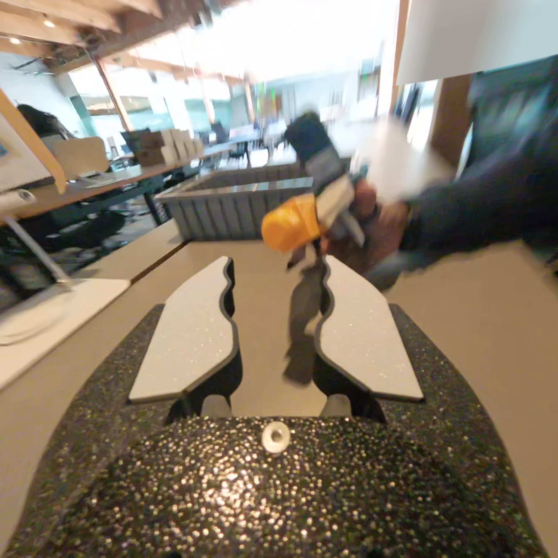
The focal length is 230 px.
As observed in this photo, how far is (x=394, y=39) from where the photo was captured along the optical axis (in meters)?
4.398

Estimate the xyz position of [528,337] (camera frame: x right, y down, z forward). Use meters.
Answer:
(0.234, 0.055, 0.220)

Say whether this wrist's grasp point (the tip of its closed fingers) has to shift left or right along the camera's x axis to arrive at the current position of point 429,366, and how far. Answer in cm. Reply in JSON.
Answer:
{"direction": "right", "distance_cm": 4.4}

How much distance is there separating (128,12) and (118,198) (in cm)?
606.1

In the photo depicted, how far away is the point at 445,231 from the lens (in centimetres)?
31.2

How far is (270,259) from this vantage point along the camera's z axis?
0.413 meters

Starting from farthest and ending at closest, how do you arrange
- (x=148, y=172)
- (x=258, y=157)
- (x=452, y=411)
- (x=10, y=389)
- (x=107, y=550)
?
(x=258, y=157) → (x=148, y=172) → (x=10, y=389) → (x=452, y=411) → (x=107, y=550)

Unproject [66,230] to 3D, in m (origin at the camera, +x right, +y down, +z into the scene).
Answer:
(-1.647, -0.374, 1.811)

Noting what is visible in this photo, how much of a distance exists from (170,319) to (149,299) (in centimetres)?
32.2

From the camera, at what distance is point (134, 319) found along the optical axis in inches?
12.80

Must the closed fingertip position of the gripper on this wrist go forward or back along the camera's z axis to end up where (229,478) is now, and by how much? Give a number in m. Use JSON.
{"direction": "back", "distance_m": 0.099}

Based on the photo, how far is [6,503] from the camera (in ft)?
0.544

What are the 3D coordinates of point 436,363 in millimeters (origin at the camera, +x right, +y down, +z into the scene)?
(46, 25, 68)

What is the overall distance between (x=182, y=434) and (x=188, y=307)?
1.85 inches

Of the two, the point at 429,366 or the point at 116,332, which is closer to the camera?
the point at 429,366

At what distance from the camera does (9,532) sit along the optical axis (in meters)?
0.153

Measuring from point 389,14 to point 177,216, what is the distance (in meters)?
6.442

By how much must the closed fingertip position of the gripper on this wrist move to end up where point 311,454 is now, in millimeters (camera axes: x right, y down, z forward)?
(7, 46, -96)

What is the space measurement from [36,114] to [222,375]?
140.76 inches

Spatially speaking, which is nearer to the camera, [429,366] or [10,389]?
[429,366]

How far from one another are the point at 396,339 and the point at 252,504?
0.059 metres

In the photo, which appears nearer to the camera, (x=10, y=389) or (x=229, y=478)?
(x=229, y=478)

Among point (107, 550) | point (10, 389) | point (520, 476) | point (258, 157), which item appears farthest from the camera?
point (258, 157)

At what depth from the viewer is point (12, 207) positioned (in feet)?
1.084

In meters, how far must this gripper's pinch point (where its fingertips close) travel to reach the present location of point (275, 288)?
0.199

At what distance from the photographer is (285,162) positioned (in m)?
0.626

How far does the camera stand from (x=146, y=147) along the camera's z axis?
7.921ft
